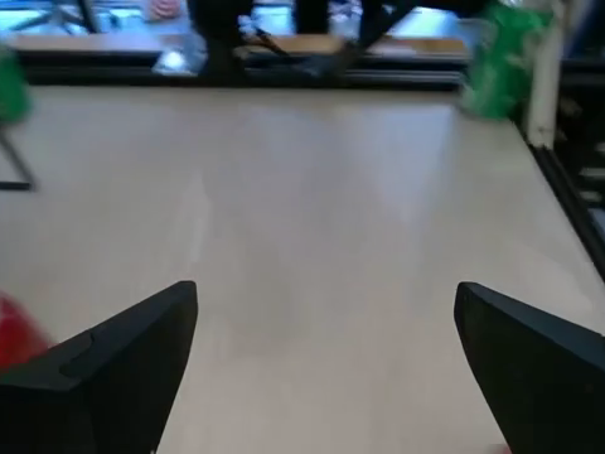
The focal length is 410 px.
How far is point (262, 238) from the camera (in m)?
0.356
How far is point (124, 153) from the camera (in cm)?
44.7
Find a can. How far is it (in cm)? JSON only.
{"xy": [495, 87], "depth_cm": 44.6}
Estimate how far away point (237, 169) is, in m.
0.422
